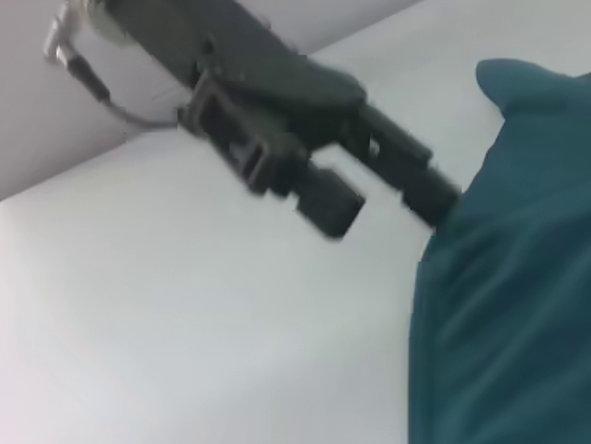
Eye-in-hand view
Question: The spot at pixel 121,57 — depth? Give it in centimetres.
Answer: 77.6 cm

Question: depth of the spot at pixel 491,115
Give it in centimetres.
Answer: 60.3 cm

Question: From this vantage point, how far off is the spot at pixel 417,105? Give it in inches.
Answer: 25.7 in

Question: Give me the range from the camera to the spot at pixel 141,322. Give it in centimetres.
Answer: 55.6 cm

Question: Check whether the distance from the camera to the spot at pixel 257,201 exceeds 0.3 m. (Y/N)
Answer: Y

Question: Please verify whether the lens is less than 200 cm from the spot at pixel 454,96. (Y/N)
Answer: Y

